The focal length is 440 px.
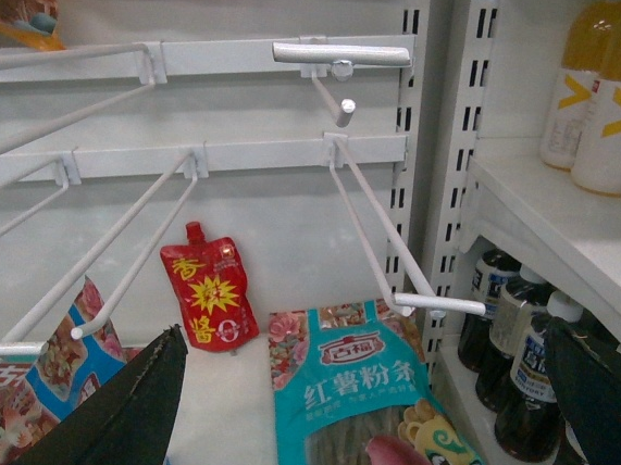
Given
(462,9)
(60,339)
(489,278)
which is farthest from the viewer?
(489,278)

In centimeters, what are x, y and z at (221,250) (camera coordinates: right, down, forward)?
(-10.5, 2.2, 52.2)

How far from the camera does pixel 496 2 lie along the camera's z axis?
440mm

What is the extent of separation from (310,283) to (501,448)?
0.298m

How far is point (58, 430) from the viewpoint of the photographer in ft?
0.225

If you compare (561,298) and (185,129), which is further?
(185,129)

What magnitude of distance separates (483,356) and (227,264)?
13.90 inches

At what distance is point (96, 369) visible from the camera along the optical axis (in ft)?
1.014

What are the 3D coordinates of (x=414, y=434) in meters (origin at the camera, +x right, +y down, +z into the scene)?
(0.097, 0.189, 0.397)

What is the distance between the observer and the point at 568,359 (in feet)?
0.292

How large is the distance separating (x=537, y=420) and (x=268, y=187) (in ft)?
1.256

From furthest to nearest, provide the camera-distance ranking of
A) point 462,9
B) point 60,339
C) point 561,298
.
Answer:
1. point 462,9
2. point 561,298
3. point 60,339

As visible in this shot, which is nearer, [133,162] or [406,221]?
[133,162]

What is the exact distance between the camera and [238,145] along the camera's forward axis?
0.445m

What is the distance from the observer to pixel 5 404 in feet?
0.746

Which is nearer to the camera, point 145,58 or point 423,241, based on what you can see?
point 145,58

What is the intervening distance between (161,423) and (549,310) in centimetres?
41.6

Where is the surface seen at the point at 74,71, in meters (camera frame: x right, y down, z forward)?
(-0.210, -0.144, 0.400)

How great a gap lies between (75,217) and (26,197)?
0.165ft

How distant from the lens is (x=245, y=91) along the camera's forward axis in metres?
0.444

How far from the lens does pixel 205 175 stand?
454 mm

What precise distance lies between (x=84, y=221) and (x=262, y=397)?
11.15 inches

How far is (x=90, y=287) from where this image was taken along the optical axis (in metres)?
0.329
